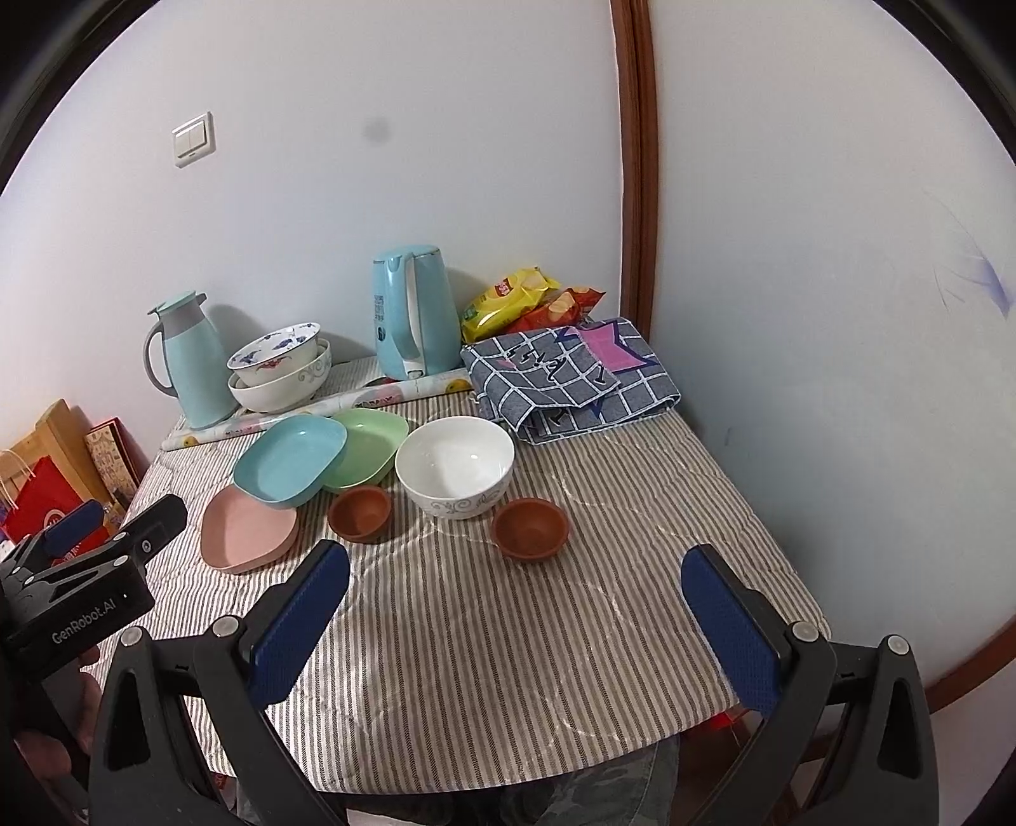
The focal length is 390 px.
A straight line from the green plate at 375,434 to the small brown bowl at 531,528 would be 0.270 m long.
The real-world distance between the white bowl at 453,466 and the blue plate at 284,469 is approximately 0.219 m.
From the viewpoint of this photo, the white bowl at 453,466 is 0.441 m away.
Checking the small brown bowl at 531,528 against the green plate at 375,434, the farther from the camera turns out to be the green plate.
The estimated width of the white bowl at 453,466 is 0.121 m.
